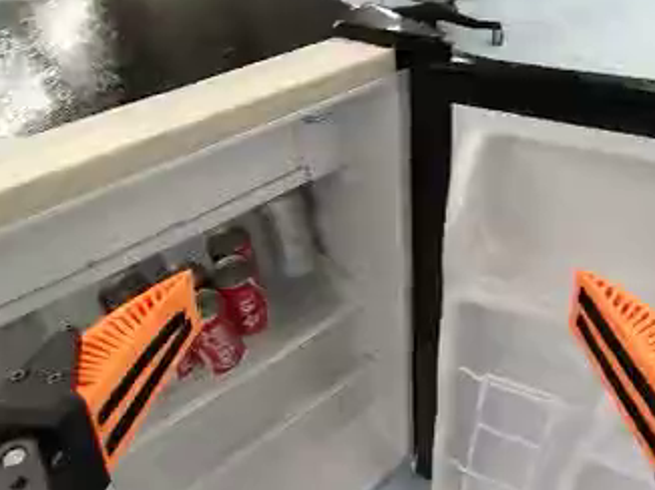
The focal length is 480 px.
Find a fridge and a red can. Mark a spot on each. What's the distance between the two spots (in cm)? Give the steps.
Fridge: pixel (455, 179), depth ≈ 33.2 cm
Red can: pixel (236, 284), depth ≈ 57.4 cm
Difference in the image plane ≈ 25.6 cm
Depth difference = 57.4 − 33.2 = 24.2 cm
Total distance = √(difference in the image plane² + depth difference²) = √(25.6² + 24.2²) = 35.2 cm
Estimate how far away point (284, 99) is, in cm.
32.3
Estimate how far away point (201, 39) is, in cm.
38.3
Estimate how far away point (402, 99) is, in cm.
38.4
